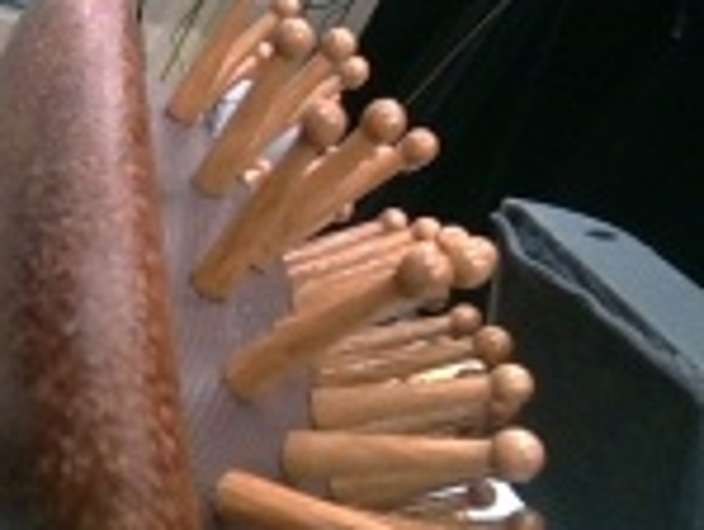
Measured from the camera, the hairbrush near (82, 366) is 3 in away.
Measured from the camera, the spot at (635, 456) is 4 in away.
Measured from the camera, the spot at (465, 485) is 4 in away.
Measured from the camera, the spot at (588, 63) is 57 in away.
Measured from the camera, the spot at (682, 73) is 56 in away.
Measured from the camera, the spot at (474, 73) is 55 in away.
